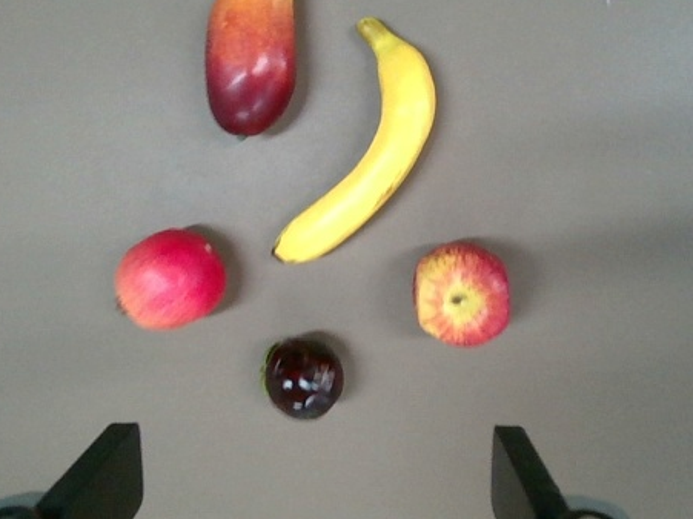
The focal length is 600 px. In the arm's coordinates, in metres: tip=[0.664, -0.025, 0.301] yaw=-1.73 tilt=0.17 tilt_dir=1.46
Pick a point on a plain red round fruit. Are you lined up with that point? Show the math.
Plain red round fruit: at (172, 278)
Going straight down, the gripper lands at: (406, 272)
Gap right in the picture ~ -0.163 m
Gap up in the picture ~ 0.004 m
Picture right, in the arm's axes = (cos(yaw), sin(yaw)) = (cos(-1.73), sin(-1.73)) = (-0.159, -0.987)
Picture up, in the arm's axes = (-sin(yaw), cos(yaw)) = (0.987, -0.159)
Move = gap right * picture right + gap up * picture up = -0.163 * (-0.159, -0.987) + 0.004 * (0.987, -0.159) = (0.030, 0.160) m
Target = tip + move = (0.664, -0.025) + (0.030, 0.160) = (0.694, 0.135) m
Length of the move = sqrt(0.030**2 + 0.160**2) = 0.163 m
Lined up (within 0.02 m)? 0.163 >= 0.02, so no
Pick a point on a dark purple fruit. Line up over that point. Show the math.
Dark purple fruit: at (305, 376)
Going straight down, the gripper lands at: (406, 272)
Gap right in the picture ~ -0.071 m
Gap up in the picture ~ -0.070 m
Picture right, in the arm's axes = (cos(yaw), sin(yaw)) = (cos(-1.73), sin(-1.73)) = (-0.159, -0.987)
Picture up, in the arm's axes = (-sin(yaw), cos(yaw)) = (0.987, -0.159)
Move = gap right * picture right + gap up * picture up = -0.071 * (-0.159, -0.987) + (-0.070) * (0.987, -0.159) = (-0.058, 0.081) m
Target = tip + move = (0.664, -0.025) + (-0.058, 0.081) = (0.606, 0.056) m
Length of the move = sqrt((-0.058)**2 + 0.081**2) = 0.100 m
Lined up already (within 0.02 m)? 0.100 >= 0.02, so no
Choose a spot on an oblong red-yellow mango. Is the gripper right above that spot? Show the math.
Oblong red-yellow mango: at (252, 46)
Going straight down, the gripper lands at: (406, 272)
Gap right in the picture ~ -0.097 m
Gap up in the picture ~ 0.165 m
Picture right, in the arm's axes = (cos(yaw), sin(yaw)) = (cos(-1.73), sin(-1.73)) = (-0.159, -0.987)
Picture up, in the arm's axes = (-sin(yaw), cos(yaw)) = (0.987, -0.159)
Move = gap right * picture right + gap up * picture up = -0.097 * (-0.159, -0.987) + 0.165 * (0.987, -0.159) = (0.178, 0.070) m
Target = tip + move = (0.664, -0.025) + (0.178, 0.070) = (0.842, 0.045) m
Length of the move = sqrt(0.178**2 + 0.070**2) = 0.191 m
Lined up (within 0.02 m)? 0.191 >= 0.02, so no
